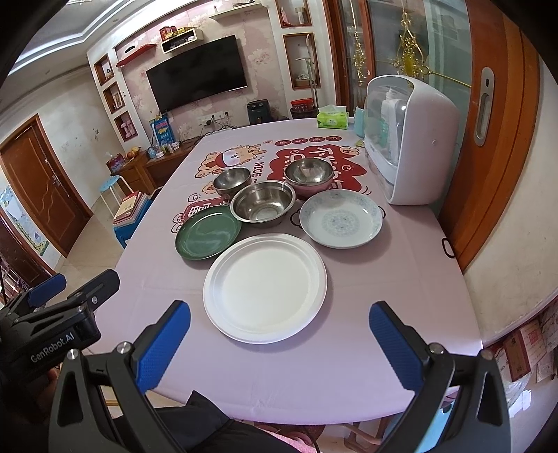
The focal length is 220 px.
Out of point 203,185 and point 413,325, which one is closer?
point 413,325

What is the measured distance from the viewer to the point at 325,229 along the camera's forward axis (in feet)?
1.485

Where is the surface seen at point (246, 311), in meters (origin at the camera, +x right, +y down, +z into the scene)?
(-0.058, 0.123, 0.354)

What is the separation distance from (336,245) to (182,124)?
257.5cm

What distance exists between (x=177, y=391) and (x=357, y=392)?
295mm

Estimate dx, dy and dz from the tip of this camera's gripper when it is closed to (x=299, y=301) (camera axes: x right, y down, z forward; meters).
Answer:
(0.032, 0.067, 0.222)

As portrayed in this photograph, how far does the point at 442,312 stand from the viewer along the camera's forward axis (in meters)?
0.284

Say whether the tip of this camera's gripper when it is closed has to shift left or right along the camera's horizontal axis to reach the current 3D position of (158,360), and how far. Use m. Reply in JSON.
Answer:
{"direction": "left", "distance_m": 0.055}

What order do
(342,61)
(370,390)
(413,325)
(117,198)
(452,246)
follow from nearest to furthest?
(370,390)
(413,325)
(452,246)
(342,61)
(117,198)

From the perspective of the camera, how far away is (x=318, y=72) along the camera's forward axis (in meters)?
1.577

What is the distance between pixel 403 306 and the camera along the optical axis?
312 mm

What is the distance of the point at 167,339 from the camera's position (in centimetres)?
8.4

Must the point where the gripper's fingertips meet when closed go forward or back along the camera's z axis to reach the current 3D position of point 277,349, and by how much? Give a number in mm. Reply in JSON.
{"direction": "forward", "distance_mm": 178}

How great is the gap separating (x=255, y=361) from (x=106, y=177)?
411.2 centimetres

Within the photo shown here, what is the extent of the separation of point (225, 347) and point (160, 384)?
0.513 ft

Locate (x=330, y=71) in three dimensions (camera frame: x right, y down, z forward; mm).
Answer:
(479, -1616, 1538)

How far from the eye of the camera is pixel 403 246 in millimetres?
392

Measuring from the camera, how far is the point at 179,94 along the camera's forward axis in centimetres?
177.6

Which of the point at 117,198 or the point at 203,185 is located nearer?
the point at 203,185

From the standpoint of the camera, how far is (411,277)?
34.4cm

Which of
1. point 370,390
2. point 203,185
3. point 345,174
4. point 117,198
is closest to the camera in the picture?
point 370,390

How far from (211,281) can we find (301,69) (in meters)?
2.142

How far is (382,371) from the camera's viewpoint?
0.251 meters

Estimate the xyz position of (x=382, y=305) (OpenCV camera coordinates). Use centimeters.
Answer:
(5.4, 3.4, 9.9)

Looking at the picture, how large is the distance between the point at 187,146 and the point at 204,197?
6.300 ft

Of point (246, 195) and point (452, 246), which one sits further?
point (246, 195)

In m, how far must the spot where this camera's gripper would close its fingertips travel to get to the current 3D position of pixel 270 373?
0.228
